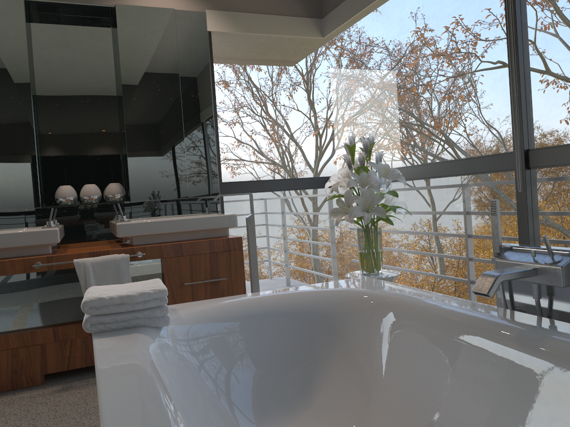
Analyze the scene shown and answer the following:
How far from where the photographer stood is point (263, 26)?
3.72 meters

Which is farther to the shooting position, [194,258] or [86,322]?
[194,258]

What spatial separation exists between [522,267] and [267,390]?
109 centimetres

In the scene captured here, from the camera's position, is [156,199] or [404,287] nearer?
[404,287]

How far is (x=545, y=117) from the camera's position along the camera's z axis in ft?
12.3

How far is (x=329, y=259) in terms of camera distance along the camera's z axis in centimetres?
905

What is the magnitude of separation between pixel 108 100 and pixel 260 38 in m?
6.60

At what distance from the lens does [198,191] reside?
353cm

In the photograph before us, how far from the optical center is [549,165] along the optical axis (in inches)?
85.7

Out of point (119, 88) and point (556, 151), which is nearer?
point (556, 151)

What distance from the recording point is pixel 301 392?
2040 mm

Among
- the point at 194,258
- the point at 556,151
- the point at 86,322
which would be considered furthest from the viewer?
the point at 194,258

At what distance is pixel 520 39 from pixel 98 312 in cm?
215

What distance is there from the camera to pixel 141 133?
3.36 m

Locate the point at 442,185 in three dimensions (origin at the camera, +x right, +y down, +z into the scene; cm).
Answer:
(208, -30, 653)

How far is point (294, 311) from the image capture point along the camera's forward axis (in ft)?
7.13

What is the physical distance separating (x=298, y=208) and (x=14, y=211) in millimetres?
3863

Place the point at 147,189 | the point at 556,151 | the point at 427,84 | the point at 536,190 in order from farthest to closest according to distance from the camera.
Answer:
the point at 427,84
the point at 536,190
the point at 147,189
the point at 556,151

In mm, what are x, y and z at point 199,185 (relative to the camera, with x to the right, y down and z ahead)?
(-611, -162, 3530)

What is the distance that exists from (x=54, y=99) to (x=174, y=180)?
98cm

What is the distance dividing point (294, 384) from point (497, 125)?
3.08m

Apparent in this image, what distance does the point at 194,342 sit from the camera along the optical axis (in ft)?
6.36

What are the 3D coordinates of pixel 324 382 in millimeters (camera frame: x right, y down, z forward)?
(163, 723, 2052)
